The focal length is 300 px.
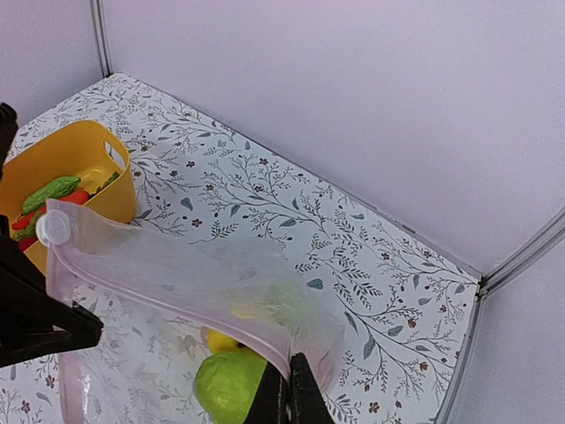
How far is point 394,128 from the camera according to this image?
17.97 inches

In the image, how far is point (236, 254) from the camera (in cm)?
46.4

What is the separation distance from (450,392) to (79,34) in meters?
1.204

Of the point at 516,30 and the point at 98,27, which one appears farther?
the point at 98,27

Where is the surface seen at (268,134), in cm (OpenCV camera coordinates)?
(-3.1, -15.9, 62.2)

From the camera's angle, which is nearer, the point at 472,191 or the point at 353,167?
the point at 472,191

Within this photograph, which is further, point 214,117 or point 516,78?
point 214,117

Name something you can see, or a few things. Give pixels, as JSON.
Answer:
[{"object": "green fruit", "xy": [228, 390]}]

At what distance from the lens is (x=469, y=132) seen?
38.3cm

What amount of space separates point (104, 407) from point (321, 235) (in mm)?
432

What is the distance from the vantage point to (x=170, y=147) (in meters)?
0.591

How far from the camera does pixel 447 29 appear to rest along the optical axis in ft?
1.019

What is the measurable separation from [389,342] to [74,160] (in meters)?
0.639

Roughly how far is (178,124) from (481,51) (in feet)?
1.993

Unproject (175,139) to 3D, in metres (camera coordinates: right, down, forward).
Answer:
(-0.233, -0.153, 0.609)

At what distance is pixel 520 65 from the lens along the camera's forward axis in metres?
0.279

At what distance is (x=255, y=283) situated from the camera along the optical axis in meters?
0.433

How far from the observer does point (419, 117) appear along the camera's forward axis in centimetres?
41.9
